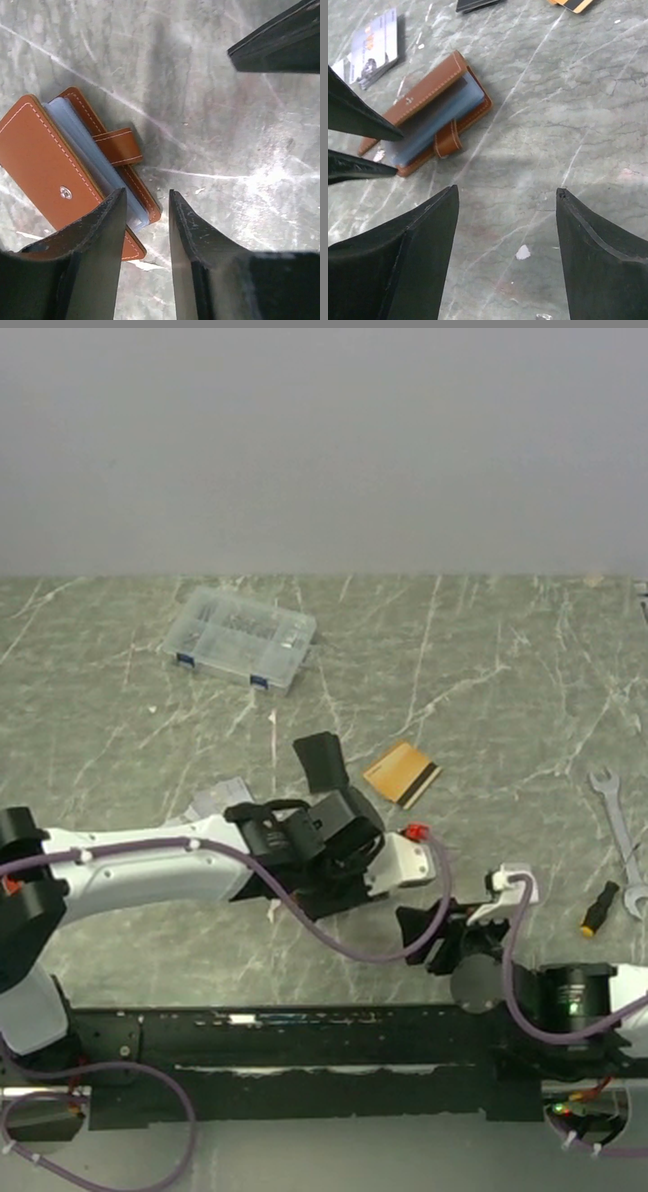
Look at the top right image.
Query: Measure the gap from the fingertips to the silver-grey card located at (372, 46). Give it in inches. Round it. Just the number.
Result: 11
